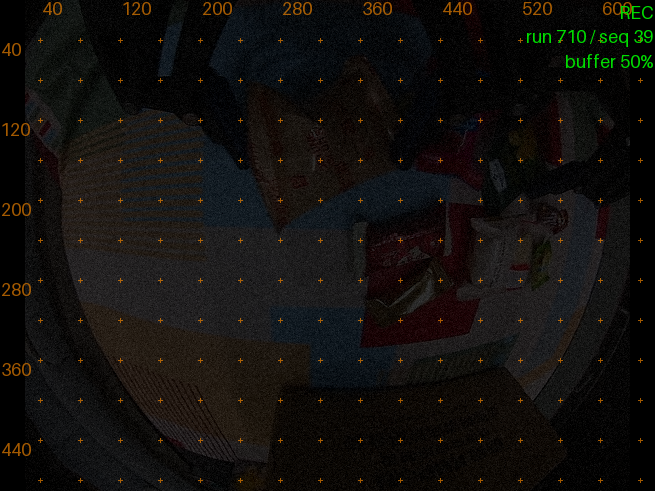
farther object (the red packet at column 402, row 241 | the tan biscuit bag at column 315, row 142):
The red packet
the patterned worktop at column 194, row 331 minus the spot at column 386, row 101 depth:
4.6 cm
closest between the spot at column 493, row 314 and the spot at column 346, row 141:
The spot at column 346, row 141
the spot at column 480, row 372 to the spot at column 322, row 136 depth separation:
8.6 cm
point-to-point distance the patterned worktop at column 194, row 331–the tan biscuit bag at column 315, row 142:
15.5 cm
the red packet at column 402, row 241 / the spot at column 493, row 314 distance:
13.0 cm
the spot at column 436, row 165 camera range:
10.6 cm
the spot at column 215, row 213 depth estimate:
12.6 cm
